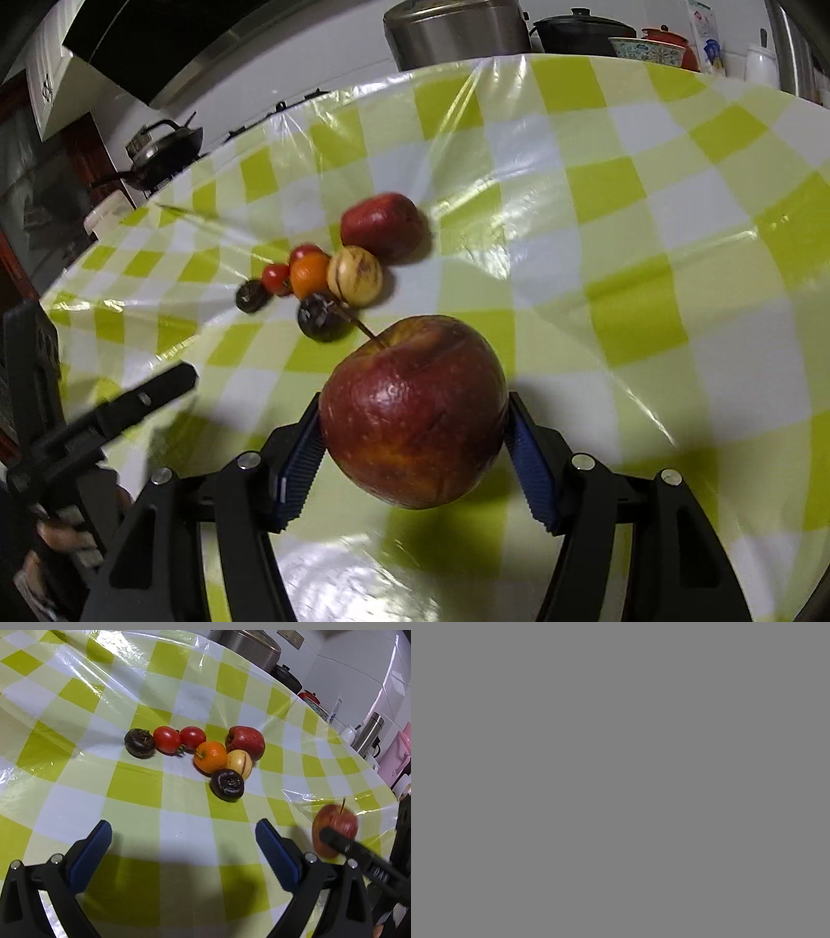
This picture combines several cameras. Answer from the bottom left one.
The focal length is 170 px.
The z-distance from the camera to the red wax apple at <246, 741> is 24.0 cm.
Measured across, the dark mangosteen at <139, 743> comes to 3.9 cm.
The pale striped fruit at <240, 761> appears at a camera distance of 22.5 cm.
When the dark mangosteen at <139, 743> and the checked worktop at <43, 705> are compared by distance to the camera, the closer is the checked worktop.
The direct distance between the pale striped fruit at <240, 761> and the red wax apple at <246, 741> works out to 3.7 cm.
